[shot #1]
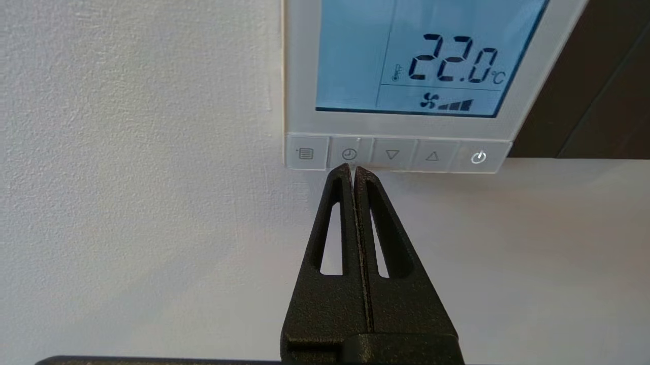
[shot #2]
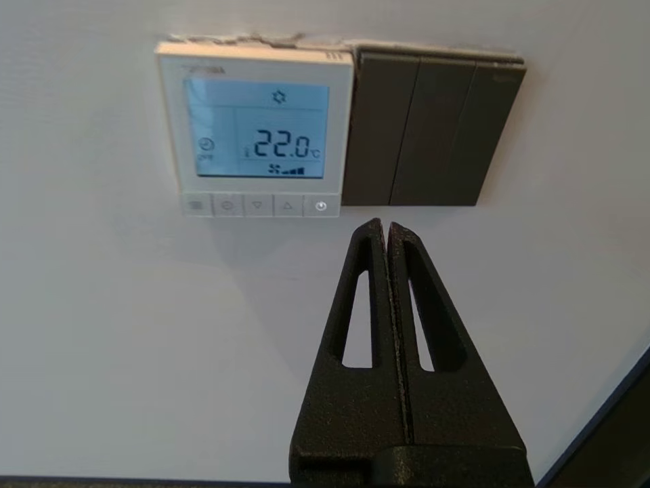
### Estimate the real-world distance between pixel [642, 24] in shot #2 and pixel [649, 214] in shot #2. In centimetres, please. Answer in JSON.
{"result_cm": 13.9}

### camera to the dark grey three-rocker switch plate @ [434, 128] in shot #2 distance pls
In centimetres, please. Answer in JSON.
{"result_cm": 20.8}

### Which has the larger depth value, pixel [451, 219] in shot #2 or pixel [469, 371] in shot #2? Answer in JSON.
{"result": "pixel [451, 219] in shot #2"}

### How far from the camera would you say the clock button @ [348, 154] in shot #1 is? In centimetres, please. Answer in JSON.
{"result_cm": 11.9}

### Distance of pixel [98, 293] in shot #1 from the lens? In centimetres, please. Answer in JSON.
{"result_cm": 17.9}

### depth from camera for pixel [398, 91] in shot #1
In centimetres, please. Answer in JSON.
{"result_cm": 10.7}

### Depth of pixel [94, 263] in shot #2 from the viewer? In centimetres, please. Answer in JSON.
{"result_cm": 27.0}

